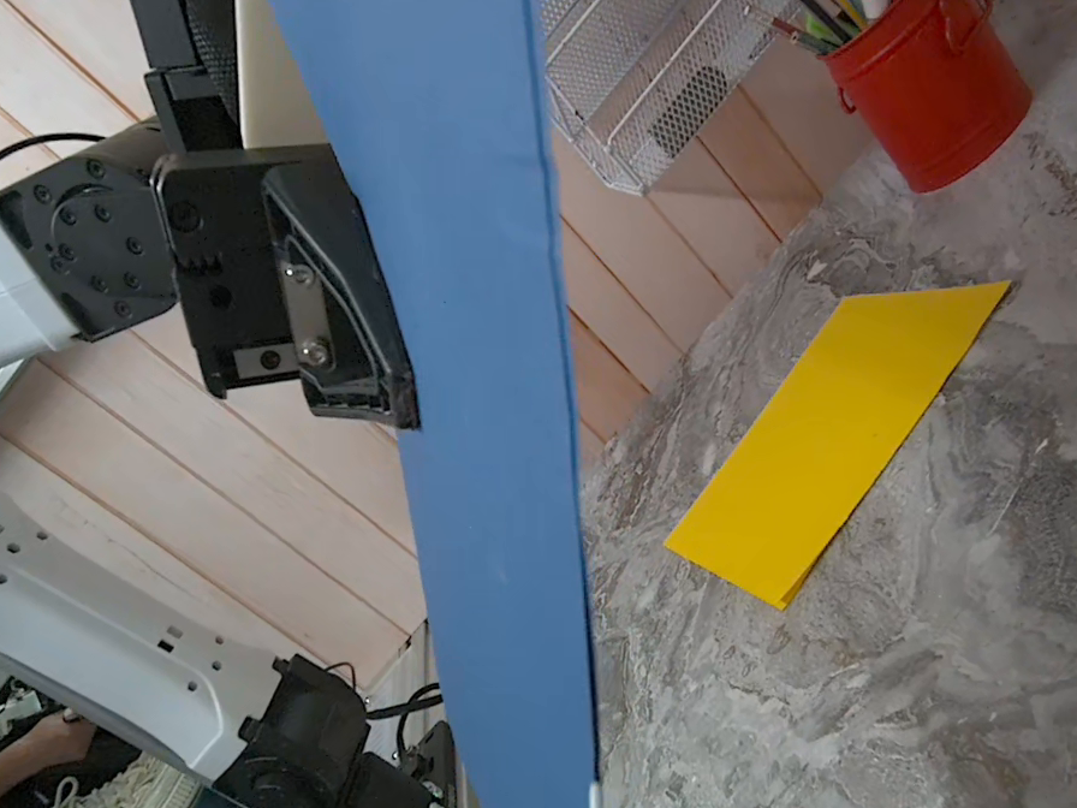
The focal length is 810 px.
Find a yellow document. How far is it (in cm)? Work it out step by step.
Position in the image: (856, 393)
Endpoints: (723, 578), (926, 291)
Span in pixels = √((926 - 723)² + (578 - 291)²) = 352 px
True span ≈ 21.0 cm
Depth = focal length × true span / span in pixels = 810 × 21.0 / 352 = 48.3 cm
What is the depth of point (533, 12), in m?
0.080
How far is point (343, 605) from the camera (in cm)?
84.5
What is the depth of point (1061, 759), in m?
0.270
